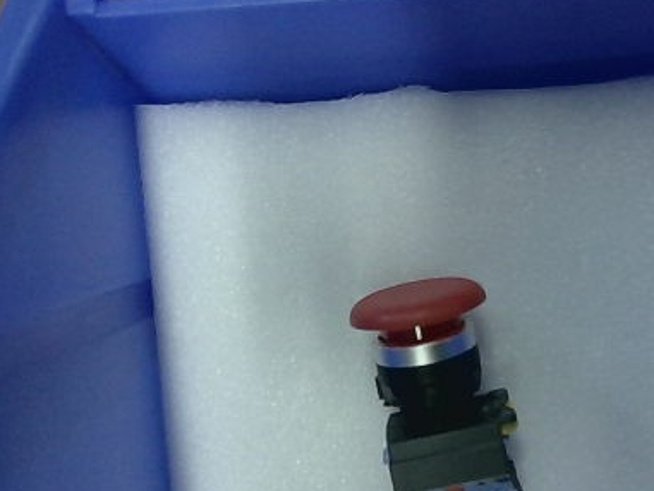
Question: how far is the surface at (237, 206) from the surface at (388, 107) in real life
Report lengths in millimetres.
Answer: About 55 mm.

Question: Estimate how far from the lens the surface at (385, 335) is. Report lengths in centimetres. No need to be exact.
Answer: It's roughly 22 cm from the lens.

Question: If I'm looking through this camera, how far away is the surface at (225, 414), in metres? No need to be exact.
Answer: 0.25 m from the camera.

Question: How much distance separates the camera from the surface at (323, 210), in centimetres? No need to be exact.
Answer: The camera is 25 cm from the surface at (323, 210).

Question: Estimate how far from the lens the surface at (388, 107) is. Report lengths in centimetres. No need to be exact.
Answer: Around 24 cm.

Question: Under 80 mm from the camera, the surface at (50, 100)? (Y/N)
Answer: N.

